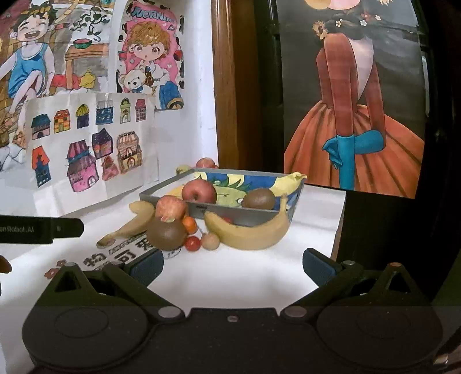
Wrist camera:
[request] Considering the location of the small tan fruit near column 210, row 241, what displacement along the camera's left/right, up/down and forward/back would the red apple near column 199, row 193 need to reach it? Measure in cm. Count right and down and forward as positive. Format: JSON
[reply] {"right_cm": 3.2, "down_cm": 7.6, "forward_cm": -9.5}
[request] Can you tell me if the red apple is too wide for a gripper that opens to 12 cm? Format: JSON
[reply] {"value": false}
[request] Does the small tan fruit near column 210, row 241 have a width smaller than 1.8 cm? Format: JSON
[reply] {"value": false}
